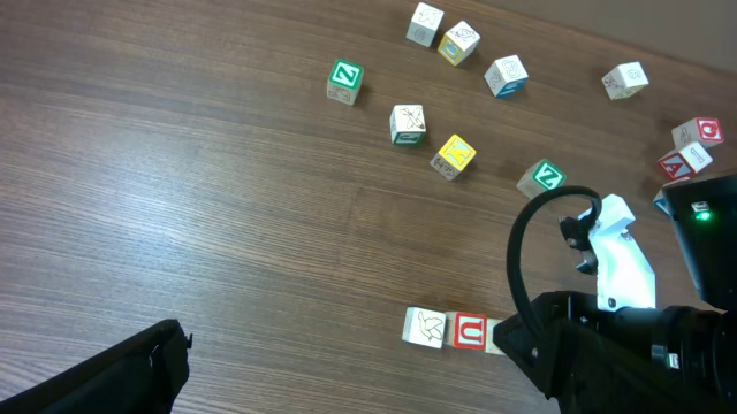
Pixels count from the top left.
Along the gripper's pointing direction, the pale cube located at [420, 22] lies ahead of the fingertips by 15 inches.
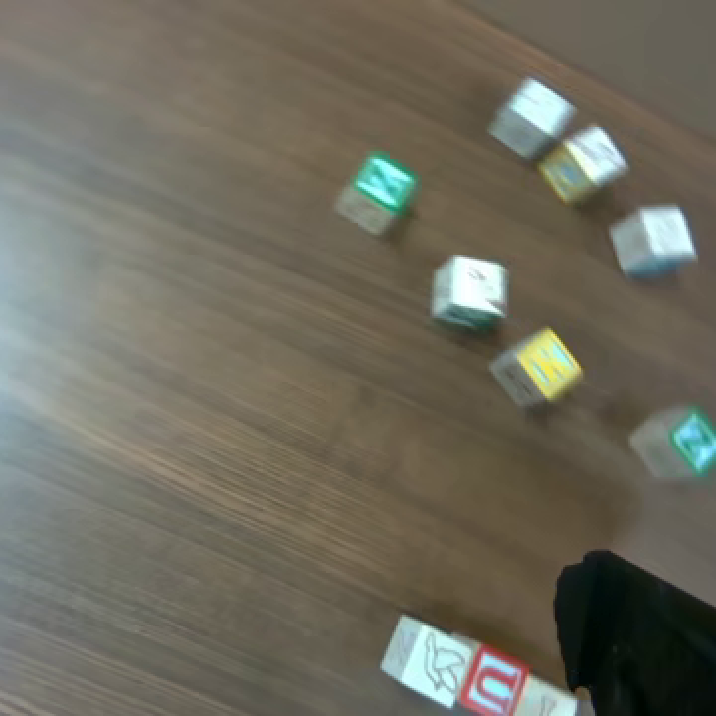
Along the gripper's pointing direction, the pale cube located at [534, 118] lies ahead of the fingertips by 14 inches.
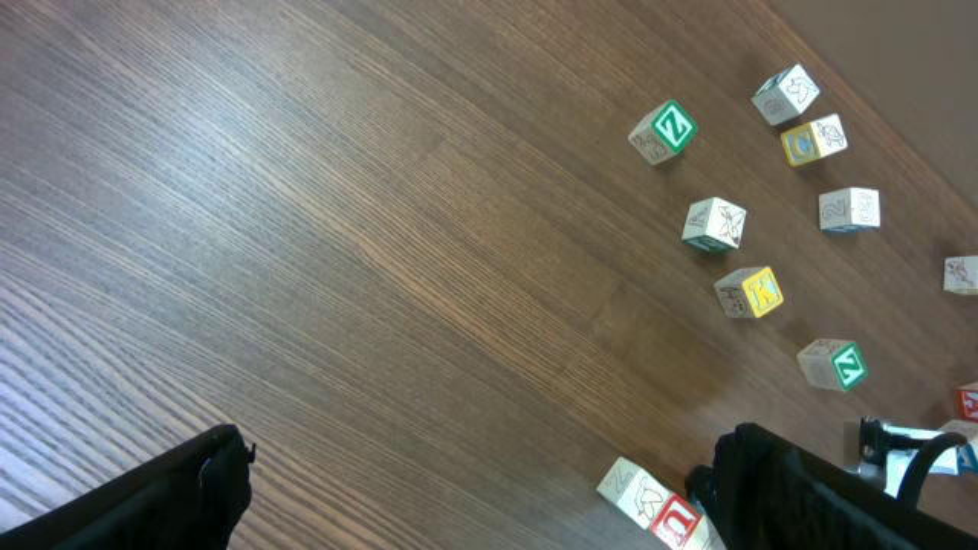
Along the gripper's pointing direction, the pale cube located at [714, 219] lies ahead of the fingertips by 11 inches.
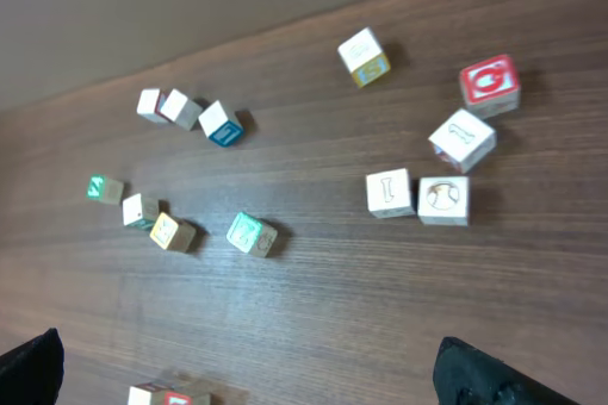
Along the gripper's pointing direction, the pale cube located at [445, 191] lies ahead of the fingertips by 7 inches.
